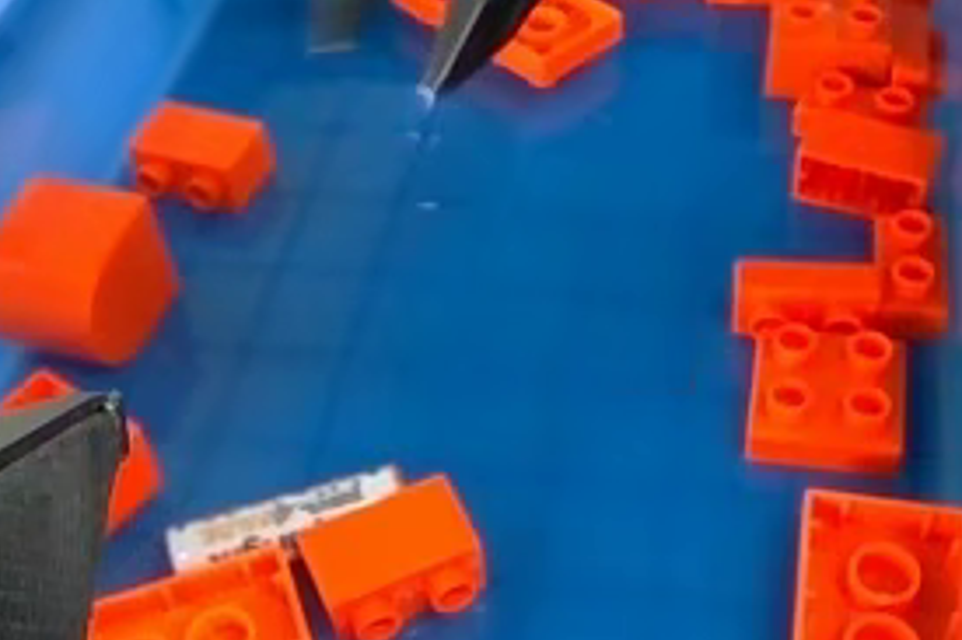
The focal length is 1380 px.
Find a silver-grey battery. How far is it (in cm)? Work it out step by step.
Position in the image: (281, 519)
Endpoints: (170, 550), (398, 484)
Span in pixels = sqrt((398 - 170)^2 + (550 - 484)^2) = 237 px
Real span: about 4.4 cm
Distance from the camera = focal length * real span / span in pixels = 1380 * 4.4 / 237 = 25.6 cm
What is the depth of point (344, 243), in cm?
31.9
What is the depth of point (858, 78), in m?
0.331
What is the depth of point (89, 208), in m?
0.289
